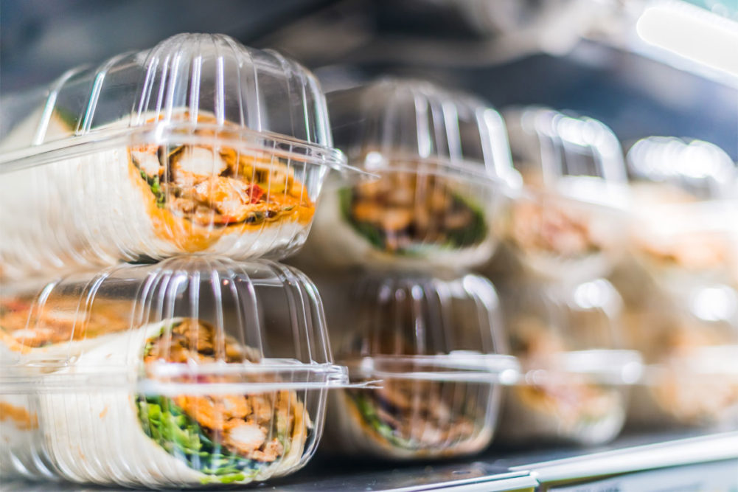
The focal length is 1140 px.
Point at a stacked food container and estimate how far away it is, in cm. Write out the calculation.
Pixel: (413, 271)
Edges: (413, 82), (416, 457)
Apparent size = √((416 − 413)² + (457 − 82)²) = 375 px
True size ≈ 19.0 cm
Depth = focal length × true size / apparent size = 1140 × 19.0 / 375 = 57.8 cm
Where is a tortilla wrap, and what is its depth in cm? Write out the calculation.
Pixel: (164, 425)
Edges: (40, 407), (306, 440)
Apparent size = √((306 − 40)² + (440 − 407)²) = 268 px
True size ≈ 10.9 cm
Depth = focal length × true size / apparent size = 1140 × 10.9 / 268 = 46.4 cm
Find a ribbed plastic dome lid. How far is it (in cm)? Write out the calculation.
Pixel: (419, 127)
Edges: (330, 111), (506, 143)
Apparent size = √((506 − 330)² + (143 − 111)²) = 179 px
True size ≈ 9.3 cm
Depth = focal length × true size / apparent size = 1140 × 9.3 / 179 = 59.2 cm
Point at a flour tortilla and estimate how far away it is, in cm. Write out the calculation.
Pixel: (120, 431)
Edges: (40, 405), (297, 467)
Apparent size = √((297 − 40)² + (467 − 405)²) = 264 px
True size ≈ 10.8 cm
Depth = focal length × true size / apparent size = 1140 × 10.8 / 264 = 46.6 cm
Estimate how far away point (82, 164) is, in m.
0.484
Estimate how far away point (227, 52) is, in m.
0.498
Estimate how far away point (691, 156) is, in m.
0.774
